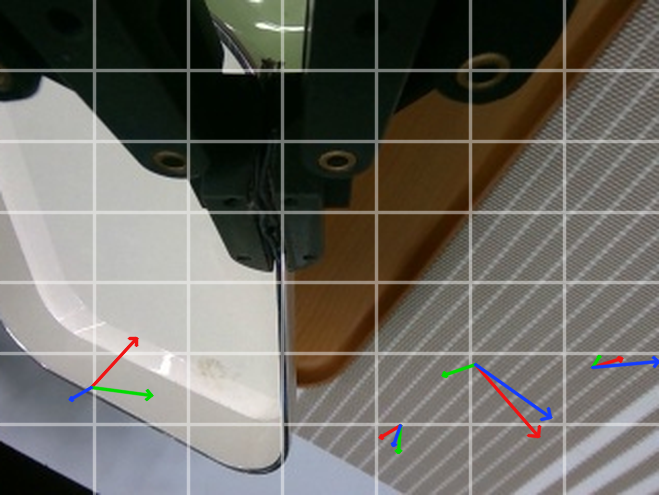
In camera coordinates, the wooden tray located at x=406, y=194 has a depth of 21.7 cm.
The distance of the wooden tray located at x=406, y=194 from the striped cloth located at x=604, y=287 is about 10.8 cm.
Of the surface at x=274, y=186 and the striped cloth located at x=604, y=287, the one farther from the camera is the striped cloth located at x=604, y=287.
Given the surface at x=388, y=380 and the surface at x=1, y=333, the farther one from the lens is the surface at x=1, y=333.
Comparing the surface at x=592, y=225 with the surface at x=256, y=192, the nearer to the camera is the surface at x=256, y=192.
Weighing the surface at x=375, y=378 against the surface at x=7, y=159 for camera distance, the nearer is the surface at x=7, y=159.
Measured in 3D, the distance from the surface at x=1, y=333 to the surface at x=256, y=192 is 32.4 cm.
